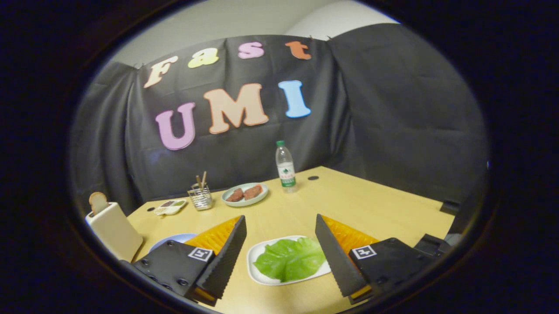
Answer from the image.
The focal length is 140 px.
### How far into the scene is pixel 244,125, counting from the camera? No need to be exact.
831 mm.

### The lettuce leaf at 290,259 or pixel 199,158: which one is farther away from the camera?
Pixel 199,158.

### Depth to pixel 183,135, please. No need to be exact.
718 mm.

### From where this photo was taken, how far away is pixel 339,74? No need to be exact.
885 mm.

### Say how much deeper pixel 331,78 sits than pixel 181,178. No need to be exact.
132 mm.

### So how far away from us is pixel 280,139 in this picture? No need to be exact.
905 mm.

